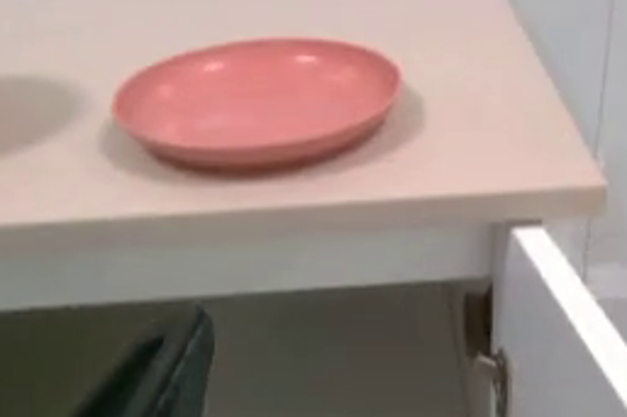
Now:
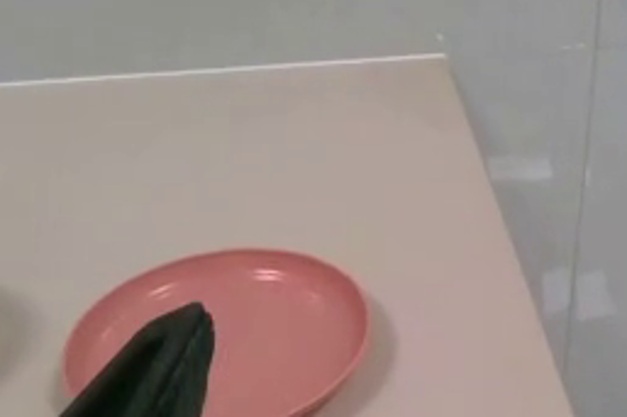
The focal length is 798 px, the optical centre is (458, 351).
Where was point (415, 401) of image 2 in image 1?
[442, 146]
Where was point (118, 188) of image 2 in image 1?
[158, 18]
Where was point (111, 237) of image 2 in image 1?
[153, 47]
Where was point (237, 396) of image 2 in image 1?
[274, 145]
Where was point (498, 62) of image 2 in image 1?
out of view
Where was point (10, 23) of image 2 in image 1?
out of view
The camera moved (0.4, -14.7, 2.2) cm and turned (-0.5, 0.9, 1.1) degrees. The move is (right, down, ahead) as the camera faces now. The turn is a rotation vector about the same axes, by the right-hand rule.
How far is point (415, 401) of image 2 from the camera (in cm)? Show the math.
In image 1: (442, 146)
Lens distortion: small
With the camera's turn undone = (442, 146) rotated by (0.5, -0.9, -1.1) degrees = (425, 139)
Shift in y = 139 - 401 = -262 px
Pixels from centre = 139 - 351 = -212 px
Depth = (focal length * move down - pixels from centre * move ahead) / shift = (798 * (-14.7) - (-212) * 2.2) / (-262) = (-11730.6 - (-466.4)) / (-262) = -11264.2 / (-262) = 43.0 cm
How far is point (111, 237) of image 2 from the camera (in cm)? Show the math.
In image 1: (153, 47)
Lens distortion: small
With the camera's turn undone = (153, 47) rotated by (0.5, -0.9, -1.1) degrees = (132, 43)
Shift in y = 43 - 237 = -194 px
Pixels from centre = 43 - 351 = -308 px
Depth = (focal length * move down - pixels from centre * move ahead) / shift = (798 * (-14.7) - (-308) * 2.2) / (-194) = (-11730.6 - (-677.6)) / (-194) = -11053 / (-194) = 57.0 cm
